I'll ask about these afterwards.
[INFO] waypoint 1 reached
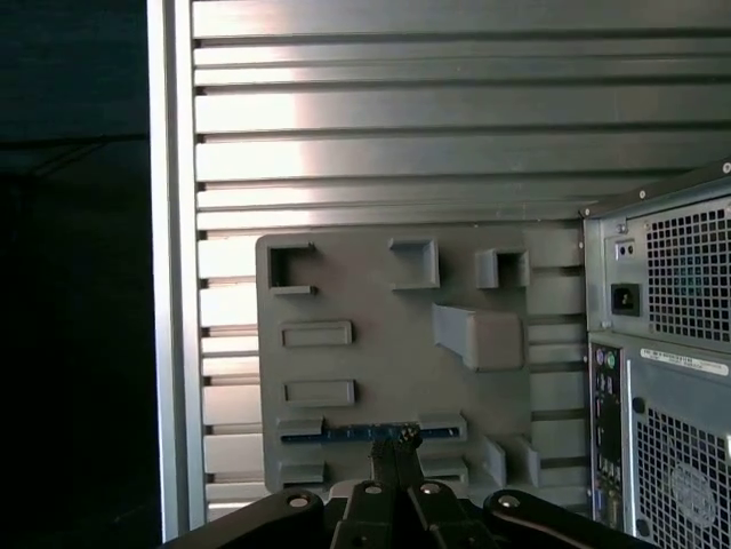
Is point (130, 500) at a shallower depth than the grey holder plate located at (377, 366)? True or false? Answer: false
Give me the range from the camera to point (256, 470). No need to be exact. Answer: roughly 0.37 m
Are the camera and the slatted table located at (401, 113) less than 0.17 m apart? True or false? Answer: false
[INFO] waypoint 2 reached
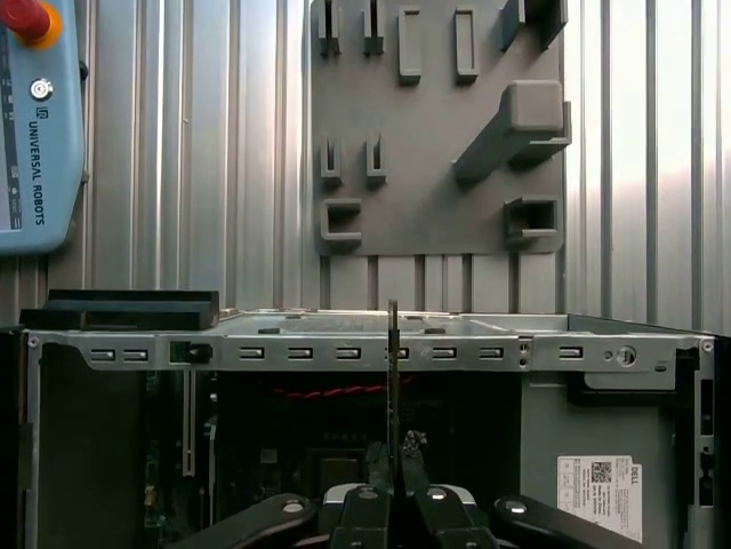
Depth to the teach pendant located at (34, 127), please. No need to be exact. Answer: roughly 0.34 m
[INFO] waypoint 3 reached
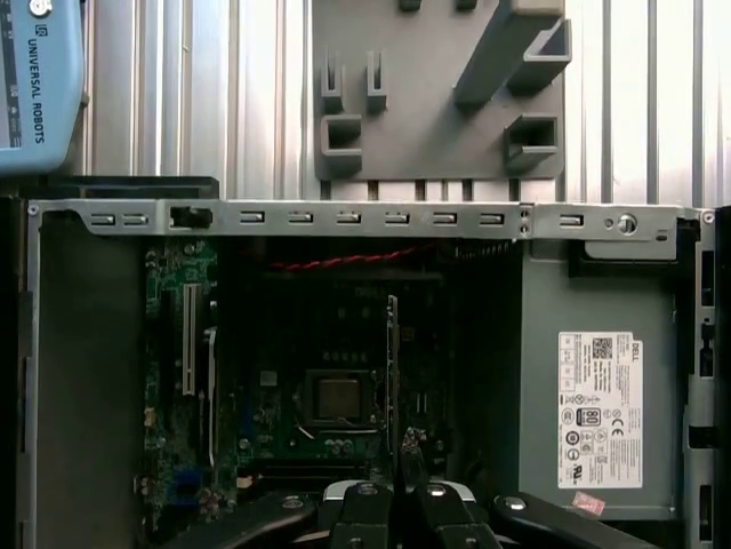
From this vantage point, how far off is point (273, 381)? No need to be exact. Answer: roughly 0.36 m
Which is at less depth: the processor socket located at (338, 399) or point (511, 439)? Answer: point (511, 439)
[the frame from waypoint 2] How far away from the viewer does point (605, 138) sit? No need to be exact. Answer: roughly 0.38 m
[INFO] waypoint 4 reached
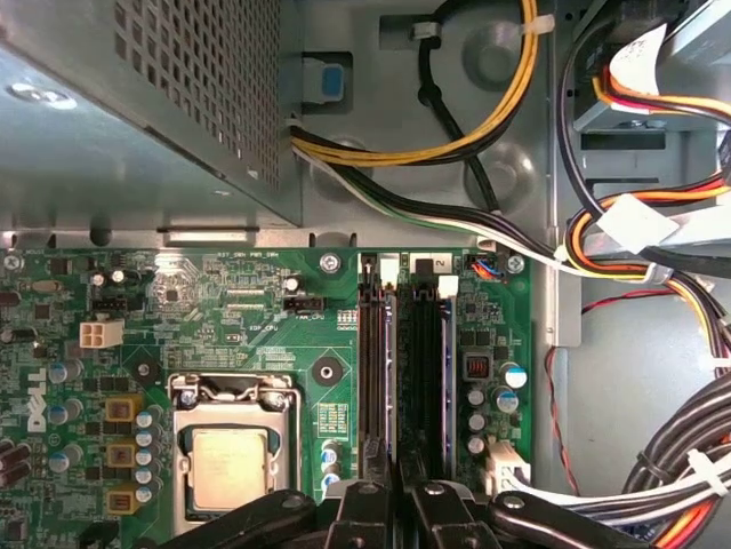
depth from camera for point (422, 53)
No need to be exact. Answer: roughly 0.19 m
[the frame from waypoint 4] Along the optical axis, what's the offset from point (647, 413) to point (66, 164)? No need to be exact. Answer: roughly -0.10 m
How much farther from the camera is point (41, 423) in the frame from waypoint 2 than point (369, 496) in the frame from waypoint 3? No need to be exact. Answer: 0.11 m
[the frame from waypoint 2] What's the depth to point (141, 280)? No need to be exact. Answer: roughly 0.37 m
